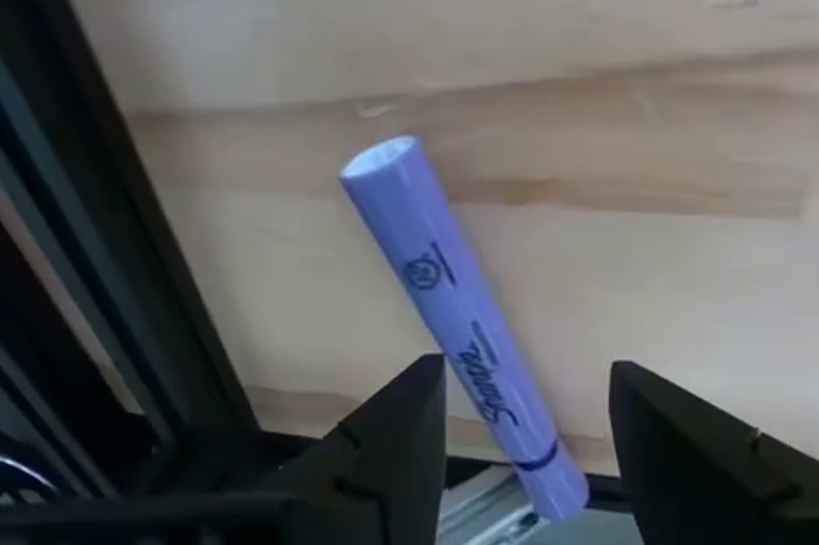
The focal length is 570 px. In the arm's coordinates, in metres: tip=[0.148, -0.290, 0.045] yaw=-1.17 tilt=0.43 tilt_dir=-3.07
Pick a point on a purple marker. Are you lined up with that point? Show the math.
Purple marker: at (463, 325)
Going straight down, the gripper lands at: (546, 261)
Offset right in the picture ≈ -0.017 m
Offset up in the picture ≈ -0.008 m
Picture right, in the arm's axes = (cos(yaw), sin(yaw)) = (cos(-1.17), sin(-1.17)) = (0.390, -0.921)
Picture up, in the arm's axes = (-sin(yaw), cos(yaw)) = (0.921, 0.390)
Move = offset right * picture right + offset up * picture up = -0.017 * (0.390, -0.921) + (-0.008) * (0.921, 0.390) = (-0.014, 0.013) m
Target = tip + move = (0.148, -0.290) + (-0.014, 0.013) = (0.134, -0.277) m
Distance to move = sqrt((-0.014)^2 + 0.013^2) = 0.019 m
Lined up (within 0.02 m)? 0.019 < 0.02, so yes
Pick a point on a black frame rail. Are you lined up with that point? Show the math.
Black frame rail: at (106, 297)
Going straight down, the gripper lands at: (546, 261)
Offset right in the picture ≈ -0.112 m
Offset up in the picture ≈ -0.014 m
Picture right, in the arm's axes = (cos(yaw), sin(yaw)) = (cos(-1.17), sin(-1.17)) = (0.390, -0.921)
Picture up, in the arm's axes = (-sin(yaw), cos(yaw)) = (0.921, 0.390)
Move = offset right * picture right + offset up * picture up = -0.112 * (0.390, -0.921) + (-0.014) * (0.921, 0.390) = (-0.057, 0.098) m
Target = tip + move = (0.148, -0.290) + (-0.057, 0.098) = (0.091, -0.192) m
Distance to move = sqrt((-0.057)^2 + 0.098^2) = 0.113 m
Lined up (within 0.02 m)? 0.113 >= 0.02, so no
